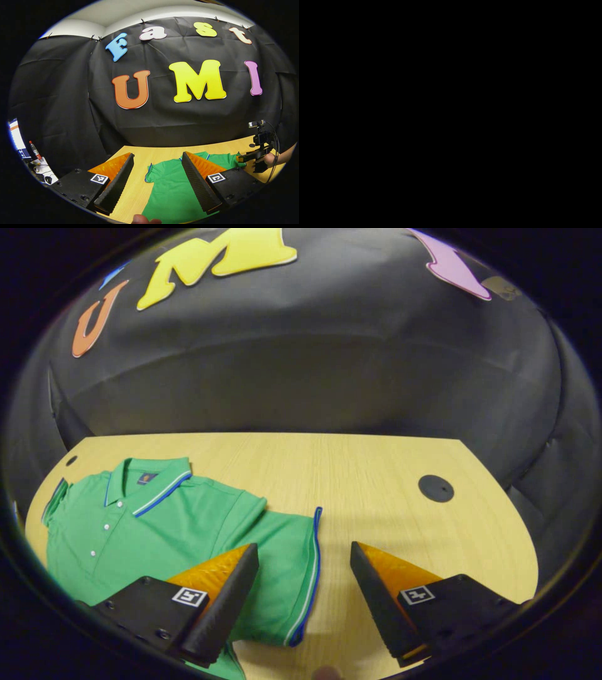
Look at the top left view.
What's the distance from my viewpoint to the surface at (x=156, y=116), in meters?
0.647 meters
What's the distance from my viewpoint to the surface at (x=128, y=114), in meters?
0.703 meters
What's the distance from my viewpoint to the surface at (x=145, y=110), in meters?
0.665 meters
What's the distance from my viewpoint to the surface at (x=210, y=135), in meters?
0.552 meters
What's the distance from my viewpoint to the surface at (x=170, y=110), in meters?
0.608 meters
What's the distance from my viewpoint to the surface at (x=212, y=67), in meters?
0.483 meters
